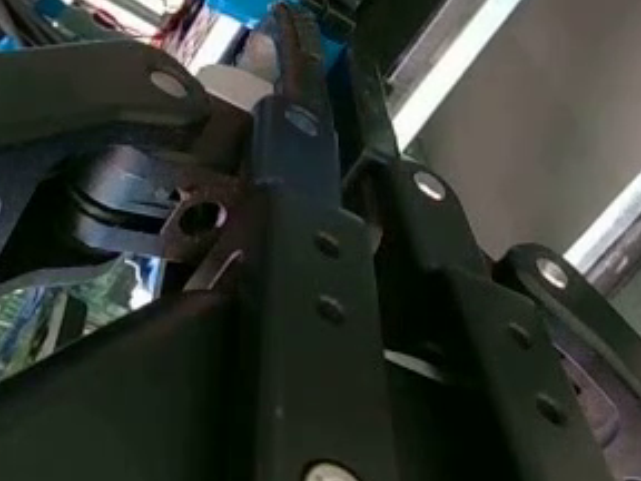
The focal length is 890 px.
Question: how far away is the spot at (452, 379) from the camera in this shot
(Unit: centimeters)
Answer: About 9.7 cm

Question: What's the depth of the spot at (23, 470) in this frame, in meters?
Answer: About 0.067 m

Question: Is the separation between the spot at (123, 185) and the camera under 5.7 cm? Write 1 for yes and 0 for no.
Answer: 0

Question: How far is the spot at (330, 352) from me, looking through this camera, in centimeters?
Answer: About 8.3 cm

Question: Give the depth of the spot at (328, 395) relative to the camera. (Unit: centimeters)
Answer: About 7.8 cm

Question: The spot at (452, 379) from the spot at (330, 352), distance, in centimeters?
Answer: About 2.0 cm

